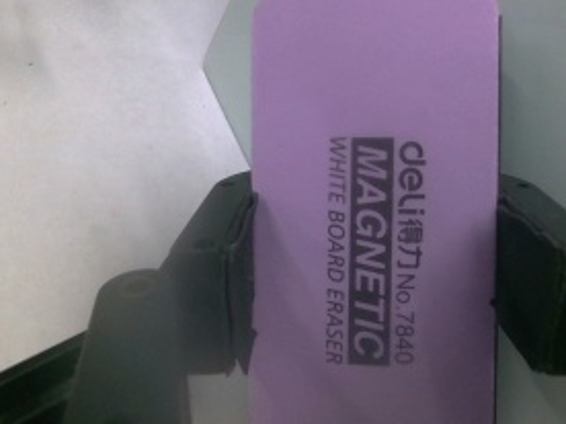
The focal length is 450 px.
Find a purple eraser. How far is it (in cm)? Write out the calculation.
Location: (376, 74)
Edge pixels: (258, 199), (494, 200)
Apparent size = √((494 - 258)² + (200 - 199)²) = 236 px
Actual size ≈ 4.5 cm
Distance from the camera = focal length × actual size / apparent size = 450 × 4.5 / 236 = 8.6 cm
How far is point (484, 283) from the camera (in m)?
0.083
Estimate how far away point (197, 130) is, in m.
0.191
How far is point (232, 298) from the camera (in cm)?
7.2
